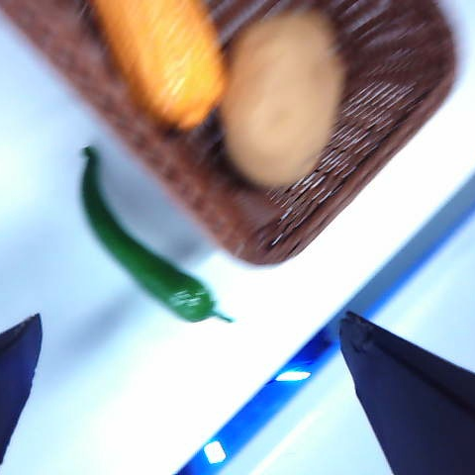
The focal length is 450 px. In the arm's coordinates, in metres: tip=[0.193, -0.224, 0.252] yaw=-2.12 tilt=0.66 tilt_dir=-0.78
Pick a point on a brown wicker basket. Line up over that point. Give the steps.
Brown wicker basket: at (395, 42)
Where the gripper would land: (146, 360)
Gap right in the image: about 0.160 m
Gap up in the image: about 0.208 m
Image right, in the arm's axes = (cos(yaw), sin(yaw)) = (cos(-2.12), sin(-2.12)) = (-0.522, -0.853)
Image up, in the arm's axes = (-sin(yaw), cos(yaw)) = (0.853, -0.522)
Move = gap right * image right + gap up * image up = 0.160 * (-0.522, -0.853) + 0.208 * (0.853, -0.522) = (0.094, -0.245) m
Goal = tip + move = (0.193, -0.224) + (0.094, -0.245) = (0.287, -0.469) m
Distance to move = sqrt(0.094^2 + (-0.245)^2) = 0.262 m
Lined up to begin with (within 0.02 m)? 0.262 >= 0.02, so no
